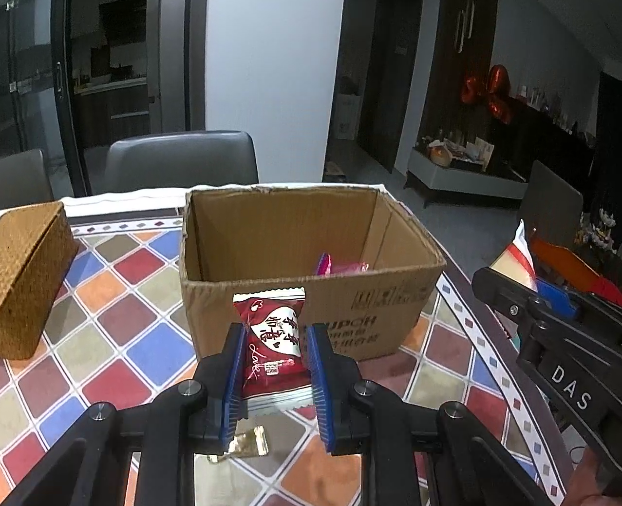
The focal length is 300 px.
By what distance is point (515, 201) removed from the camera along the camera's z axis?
270.8 centimetres

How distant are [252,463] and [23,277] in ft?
1.14

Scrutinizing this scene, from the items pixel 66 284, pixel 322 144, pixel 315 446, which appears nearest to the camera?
pixel 315 446

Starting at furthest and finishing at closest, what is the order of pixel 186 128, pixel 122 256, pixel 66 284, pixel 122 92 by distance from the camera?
pixel 122 92 > pixel 186 128 > pixel 122 256 > pixel 66 284

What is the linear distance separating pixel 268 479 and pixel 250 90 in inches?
53.07

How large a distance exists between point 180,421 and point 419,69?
2.82 m

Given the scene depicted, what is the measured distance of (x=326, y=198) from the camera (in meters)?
0.35

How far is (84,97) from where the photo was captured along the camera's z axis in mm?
2206

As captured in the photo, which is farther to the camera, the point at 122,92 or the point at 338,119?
the point at 338,119

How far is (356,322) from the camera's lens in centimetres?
27.2

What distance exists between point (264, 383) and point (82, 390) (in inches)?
11.48

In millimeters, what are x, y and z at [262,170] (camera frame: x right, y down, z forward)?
(-233, -410, 1432)

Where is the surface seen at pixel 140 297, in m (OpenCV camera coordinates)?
(-0.233, 0.062, 0.360)

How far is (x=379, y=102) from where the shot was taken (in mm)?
2963

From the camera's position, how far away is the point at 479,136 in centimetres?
230.7

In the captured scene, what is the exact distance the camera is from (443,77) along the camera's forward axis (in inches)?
78.85

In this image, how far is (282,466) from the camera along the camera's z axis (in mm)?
230

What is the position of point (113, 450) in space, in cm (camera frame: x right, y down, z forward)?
(-4.6, 4.8, 4.8)

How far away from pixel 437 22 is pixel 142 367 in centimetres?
273.7

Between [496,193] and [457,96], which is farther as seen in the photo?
[496,193]

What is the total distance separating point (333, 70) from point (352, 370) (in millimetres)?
1419

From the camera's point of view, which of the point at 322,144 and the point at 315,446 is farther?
the point at 322,144

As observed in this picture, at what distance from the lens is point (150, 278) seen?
0.39m
